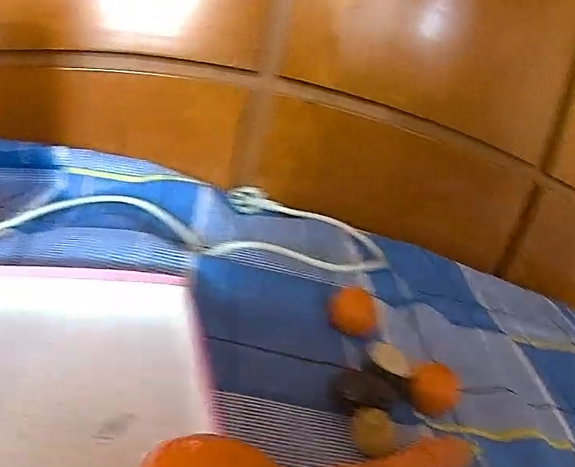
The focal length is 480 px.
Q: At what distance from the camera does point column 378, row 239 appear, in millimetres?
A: Roughly 558 millimeters
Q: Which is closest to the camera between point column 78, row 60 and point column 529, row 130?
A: Point column 78, row 60
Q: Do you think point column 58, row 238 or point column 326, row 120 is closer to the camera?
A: Point column 58, row 238
